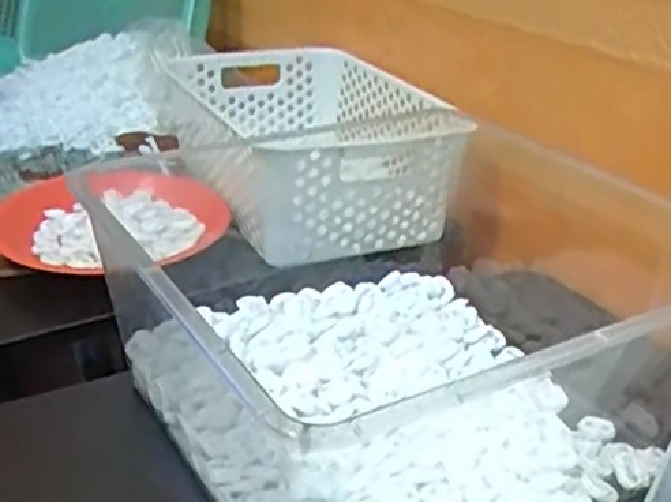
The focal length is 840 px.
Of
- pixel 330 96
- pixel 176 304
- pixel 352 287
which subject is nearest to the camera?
pixel 176 304

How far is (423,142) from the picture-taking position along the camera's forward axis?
690 mm

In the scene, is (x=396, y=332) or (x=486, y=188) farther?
(x=486, y=188)

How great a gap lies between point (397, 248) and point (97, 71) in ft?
1.856

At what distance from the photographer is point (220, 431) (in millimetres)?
476

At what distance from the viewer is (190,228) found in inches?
29.78

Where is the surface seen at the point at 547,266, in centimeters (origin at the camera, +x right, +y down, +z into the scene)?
(17.9, 1.3, 70.7)

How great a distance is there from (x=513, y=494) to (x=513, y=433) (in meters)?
0.045

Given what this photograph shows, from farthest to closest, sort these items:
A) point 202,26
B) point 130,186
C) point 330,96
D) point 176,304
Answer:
point 202,26
point 330,96
point 130,186
point 176,304

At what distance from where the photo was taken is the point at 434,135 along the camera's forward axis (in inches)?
27.30

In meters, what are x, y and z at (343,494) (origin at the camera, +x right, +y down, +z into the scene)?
(0.004, 0.128, 0.441)

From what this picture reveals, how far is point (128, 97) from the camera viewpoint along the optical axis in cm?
106.6

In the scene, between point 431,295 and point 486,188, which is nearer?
point 431,295

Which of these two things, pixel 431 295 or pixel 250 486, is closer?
pixel 250 486

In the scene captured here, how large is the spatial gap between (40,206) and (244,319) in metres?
0.301

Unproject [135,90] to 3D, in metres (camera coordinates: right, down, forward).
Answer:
(-0.252, -0.202, 1.069)

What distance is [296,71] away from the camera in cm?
96.5

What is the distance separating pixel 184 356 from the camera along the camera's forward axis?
53.2cm

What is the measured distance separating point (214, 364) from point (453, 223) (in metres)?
0.346

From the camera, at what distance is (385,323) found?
59.5 centimetres

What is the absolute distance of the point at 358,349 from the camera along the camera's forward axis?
1.842 feet

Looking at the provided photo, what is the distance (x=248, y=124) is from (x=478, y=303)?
43.4 cm

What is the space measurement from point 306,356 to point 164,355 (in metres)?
0.091
